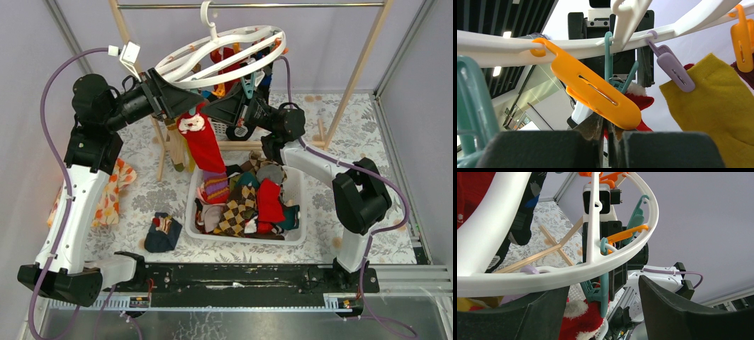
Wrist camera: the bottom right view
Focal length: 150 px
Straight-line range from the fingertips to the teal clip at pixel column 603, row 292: 16 millimetres.
